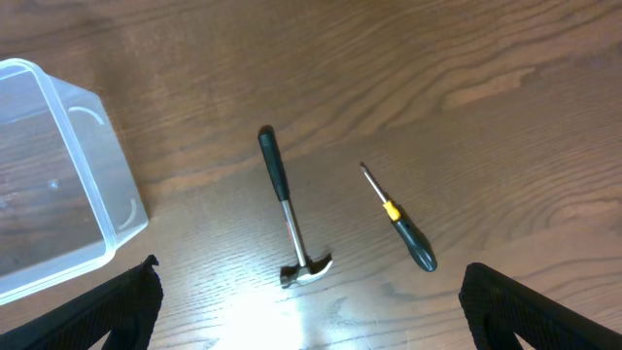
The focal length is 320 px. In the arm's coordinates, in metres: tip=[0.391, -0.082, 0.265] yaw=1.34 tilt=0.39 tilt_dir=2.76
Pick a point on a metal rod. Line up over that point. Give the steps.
Metal rod: pixel (288, 210)
Spot straight below the gripper: (294, 194)
Gap right in the picture ≈ -0.008 m
Gap up in the picture ≈ -0.019 m
Picture right, in the arm's axes = (cos(yaw), sin(yaw)) = (cos(1.34), sin(1.34)) = (0.229, 0.973)
Picture up, in the arm's axes = (-sin(yaw), cos(yaw)) = (-0.973, 0.229)
Move = gap right × picture right + gap up × picture up = -0.008 × (0.229, 0.973) + (-0.019) × (-0.973, 0.229) = (0.017, -0.012) m
Target = tip + move = (0.391, -0.082) + (0.017, -0.012) = (0.408, -0.094) m
Distance to move = √(0.017² + (-0.012)²) = 0.021 m
Lined up before moving (within 0.02 m)? 0.021 ≥ 0.02, so no
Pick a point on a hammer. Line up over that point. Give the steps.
Hammer: pixel (301, 273)
Spot straight below the gripper: (294, 194)
Gap right in the picture ≈ 0.009 m
Gap up in the picture ≈ -0.094 m
Picture right, in the arm's axes = (cos(yaw), sin(yaw)) = (cos(1.34), sin(1.34)) = (0.229, 0.973)
Picture up, in the arm's axes = (-sin(yaw), cos(yaw)) = (-0.973, 0.229)
Move = gap right × picture right + gap up × picture up = 0.009 × (0.229, 0.973) + (-0.094) × (-0.973, 0.229) = (0.094, -0.013) m
Target = tip + move = (0.391, -0.082) + (0.094, -0.013) = (0.485, -0.095) m
Distance to move = √(0.094² + (-0.013)²) = 0.095 m
Lined up before moving (within 0.02 m)? 0.095 ≥ 0.02, so no
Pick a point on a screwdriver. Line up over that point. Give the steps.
Screwdriver: pixel (415, 241)
Spot straight below the gripper: (294, 194)
Gap right in the picture ≈ 0.141 m
Gap up in the picture ≈ -0.054 m
Picture right, in the arm's axes = (cos(yaw), sin(yaw)) = (cos(1.34), sin(1.34)) = (0.229, 0.973)
Picture up, in the arm's axes = (-sin(yaw), cos(yaw)) = (-0.973, 0.229)
Move = gap right × picture right + gap up × picture up = 0.141 × (0.229, 0.973) + (-0.054) × (-0.973, 0.229) = (0.085, 0.125) m
Target = tip + move = (0.391, -0.082) + (0.085, 0.125) = (0.476, 0.043) m
Distance to move = √(0.085² + 0.125²) = 0.151 m
Lined up before moving (within 0.02 m)? 0.151 ≥ 0.02, so no
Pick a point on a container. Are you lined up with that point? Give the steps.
Container: pixel (72, 210)
Spot straight below the gripper: (294, 194)
Gap right in the picture ≈ -0.257 m
Gap up in the picture ≈ -0.019 m
Picture right, in the arm's axes = (cos(yaw), sin(yaw)) = (cos(1.34), sin(1.34)) = (0.229, 0.973)
Picture up, in the arm's axes = (-sin(yaw), cos(yaw)) = (-0.973, 0.229)
Move = gap right × picture right + gap up × picture up = -0.257 × (0.229, 0.973) + (-0.019) × (-0.973, 0.229) = (-0.040, -0.254) m
Target = tip + move = (0.391, -0.082) + (-0.040, -0.254) = (0.351, -0.336) m
Distance to move = √((-0.040)² + (-0.254)²) = 0.257 m
Lined up (within 0.02 m)? 0.257 ≥ 0.02, so no
